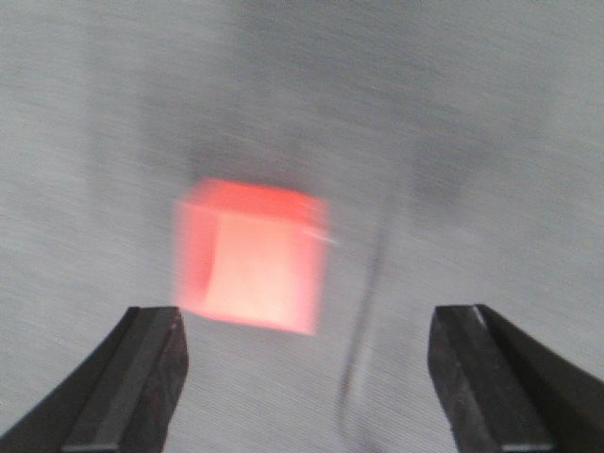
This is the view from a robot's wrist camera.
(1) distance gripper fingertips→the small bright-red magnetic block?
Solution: 38 mm.
